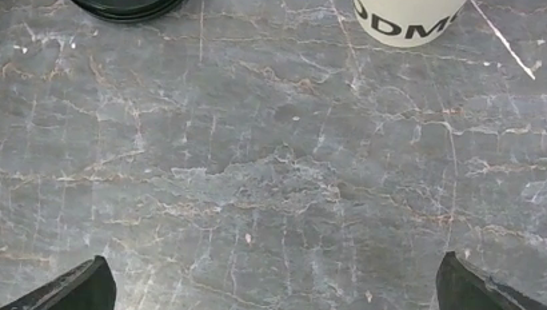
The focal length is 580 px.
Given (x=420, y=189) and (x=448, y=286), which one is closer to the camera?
(x=448, y=286)

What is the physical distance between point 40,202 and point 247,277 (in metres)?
0.130

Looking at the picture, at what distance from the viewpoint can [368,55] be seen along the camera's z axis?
34.7 cm

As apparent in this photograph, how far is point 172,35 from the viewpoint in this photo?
1.189 ft

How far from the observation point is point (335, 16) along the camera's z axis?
0.357 meters

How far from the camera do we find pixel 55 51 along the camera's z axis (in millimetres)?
367

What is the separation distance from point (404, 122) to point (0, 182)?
0.240 meters

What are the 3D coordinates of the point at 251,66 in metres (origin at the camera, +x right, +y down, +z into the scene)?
(-0.013, -0.052, 0.352)

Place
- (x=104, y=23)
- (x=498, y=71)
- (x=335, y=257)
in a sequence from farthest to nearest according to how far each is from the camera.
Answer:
(x=104, y=23) → (x=498, y=71) → (x=335, y=257)

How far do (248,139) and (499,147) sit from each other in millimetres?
142

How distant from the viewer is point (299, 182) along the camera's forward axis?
327 mm

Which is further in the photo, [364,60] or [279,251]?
[364,60]

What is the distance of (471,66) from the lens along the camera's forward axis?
13.37 inches

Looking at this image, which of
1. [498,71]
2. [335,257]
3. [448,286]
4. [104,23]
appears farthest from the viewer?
[104,23]

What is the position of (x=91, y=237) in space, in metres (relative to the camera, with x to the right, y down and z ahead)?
(-0.104, 0.047, 0.328)

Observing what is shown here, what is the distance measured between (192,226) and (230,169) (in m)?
0.039

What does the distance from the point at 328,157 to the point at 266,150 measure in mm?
36

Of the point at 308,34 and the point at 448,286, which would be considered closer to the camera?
the point at 448,286

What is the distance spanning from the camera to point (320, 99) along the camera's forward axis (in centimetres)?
34.1

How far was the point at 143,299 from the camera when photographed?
31.4 cm

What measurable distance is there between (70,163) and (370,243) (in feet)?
0.594

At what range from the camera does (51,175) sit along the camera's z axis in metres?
0.341

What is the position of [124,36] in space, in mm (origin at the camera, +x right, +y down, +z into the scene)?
(-92, -72, 365)
